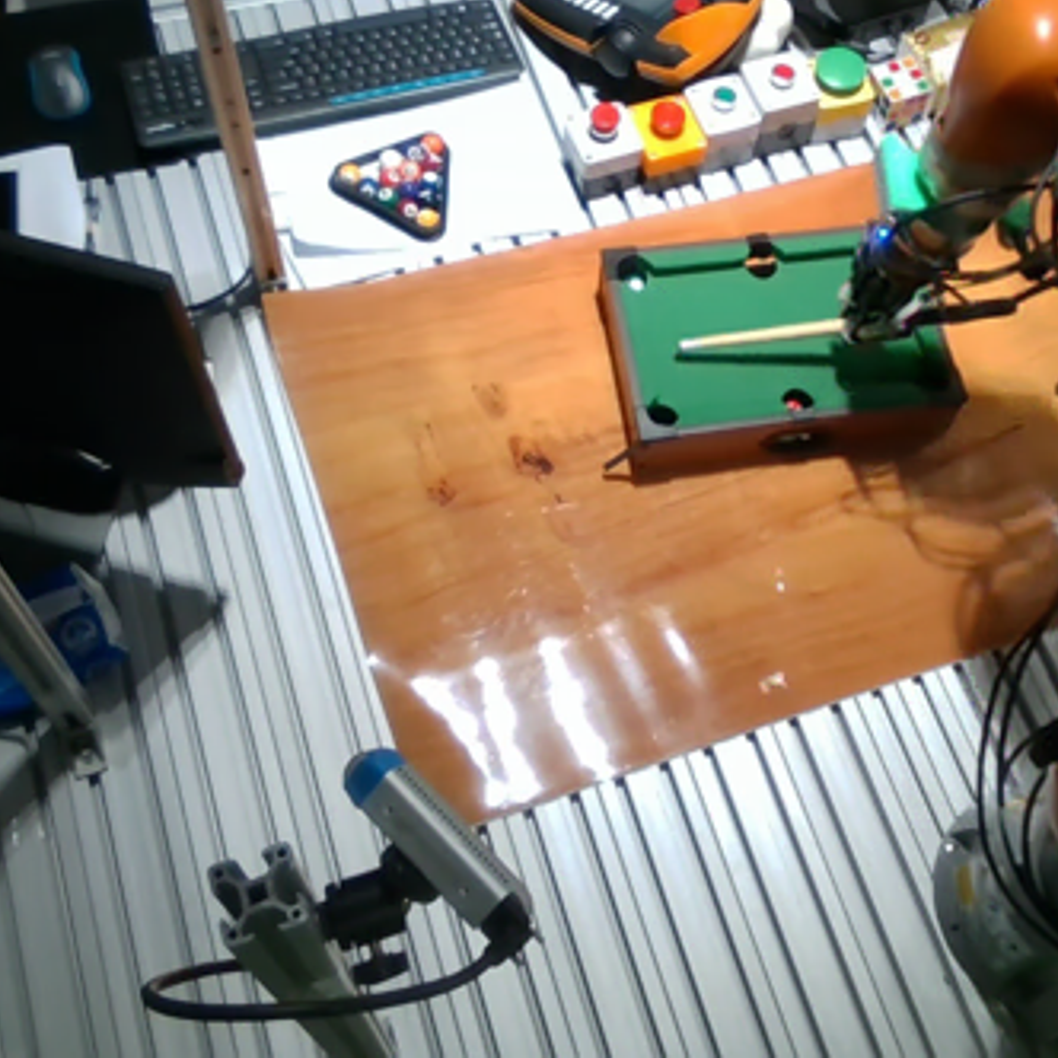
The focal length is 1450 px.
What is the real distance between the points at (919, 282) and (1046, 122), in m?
0.253
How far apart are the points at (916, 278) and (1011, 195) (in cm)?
14.8
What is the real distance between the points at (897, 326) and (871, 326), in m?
0.044
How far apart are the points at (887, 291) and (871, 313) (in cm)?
4.0
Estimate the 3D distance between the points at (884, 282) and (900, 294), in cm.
2.5
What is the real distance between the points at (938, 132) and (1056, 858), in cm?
59.8
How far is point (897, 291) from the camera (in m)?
1.364
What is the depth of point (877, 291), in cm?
138.9
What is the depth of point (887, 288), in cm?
138.3
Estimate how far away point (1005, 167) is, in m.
1.178
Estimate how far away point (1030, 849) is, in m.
1.022
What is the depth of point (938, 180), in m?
1.235
